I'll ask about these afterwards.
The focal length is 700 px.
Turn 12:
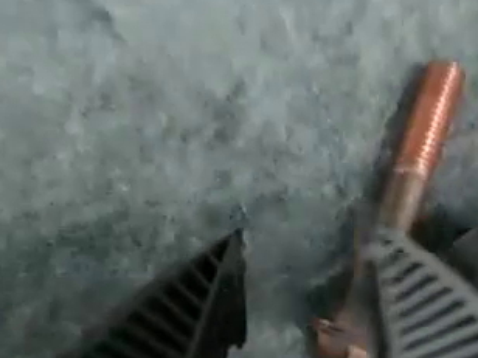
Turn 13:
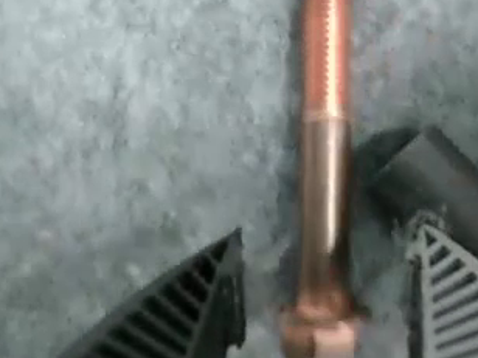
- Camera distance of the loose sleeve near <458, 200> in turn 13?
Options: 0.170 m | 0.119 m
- 0.119 m
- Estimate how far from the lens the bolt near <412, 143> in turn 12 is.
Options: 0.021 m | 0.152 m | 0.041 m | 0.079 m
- 0.152 m
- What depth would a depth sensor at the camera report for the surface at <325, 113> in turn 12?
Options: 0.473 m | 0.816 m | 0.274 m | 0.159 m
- 0.159 m
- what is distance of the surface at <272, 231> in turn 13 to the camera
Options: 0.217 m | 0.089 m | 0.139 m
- 0.139 m
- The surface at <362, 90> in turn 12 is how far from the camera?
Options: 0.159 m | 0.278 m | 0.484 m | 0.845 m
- 0.159 m
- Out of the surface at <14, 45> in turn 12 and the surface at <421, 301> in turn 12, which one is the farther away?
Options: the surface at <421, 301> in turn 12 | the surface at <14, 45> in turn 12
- the surface at <14, 45> in turn 12
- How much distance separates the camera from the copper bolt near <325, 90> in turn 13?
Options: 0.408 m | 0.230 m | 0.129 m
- 0.129 m
